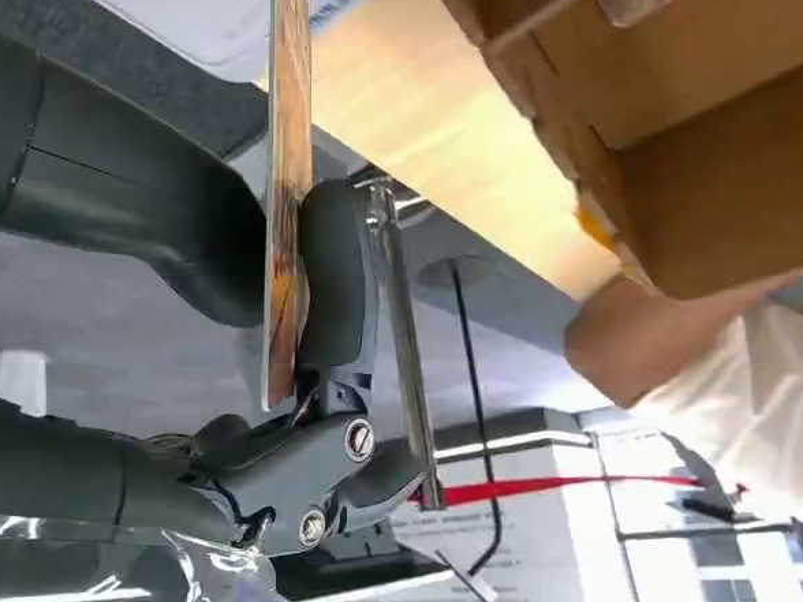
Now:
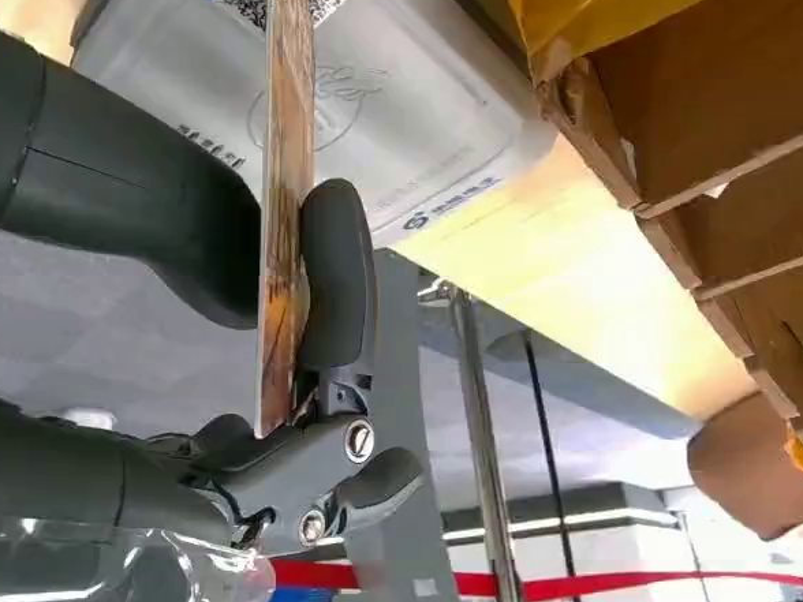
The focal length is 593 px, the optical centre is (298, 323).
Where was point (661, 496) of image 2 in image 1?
[577, 418]
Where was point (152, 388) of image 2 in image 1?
[84, 325]
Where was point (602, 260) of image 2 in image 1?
[474, 115]
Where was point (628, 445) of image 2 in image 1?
[550, 371]
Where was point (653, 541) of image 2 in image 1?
[569, 460]
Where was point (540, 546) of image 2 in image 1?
[464, 470]
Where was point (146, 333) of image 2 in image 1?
[75, 267]
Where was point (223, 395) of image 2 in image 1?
[158, 331]
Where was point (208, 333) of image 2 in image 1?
[139, 266]
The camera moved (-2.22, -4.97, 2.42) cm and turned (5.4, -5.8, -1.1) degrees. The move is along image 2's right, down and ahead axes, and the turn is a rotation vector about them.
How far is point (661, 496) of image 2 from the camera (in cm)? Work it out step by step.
Same point in image 1: (577, 418)
Lens distortion: small
With the camera's turn undone = (577, 418) rotated by (-5.4, 5.8, 1.1) degrees = (659, 490)
Disparity in y = 490 - 496 = -6 px, too small to triangulate
Estimated depth ≈ 513.8 cm
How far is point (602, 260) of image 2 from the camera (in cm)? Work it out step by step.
Same point in image 1: (474, 115)
Lens distortion: small
With the camera's turn undone = (474, 115) rotated by (-5.4, 5.8, 1.1) degrees = (539, 174)
Disparity in y = 174 - 260 = -86 px
Pixels from centre = 174 - 323 = -149 px
Depth = (focal length × move down - pixels from centre × move ahead) / disparity = (593 × (-4.97) - (-149) × 2.42) / (-86) = (-2947.21 - (-360.58)) / (-86) = -2586.63 / (-86) = 30.1 cm
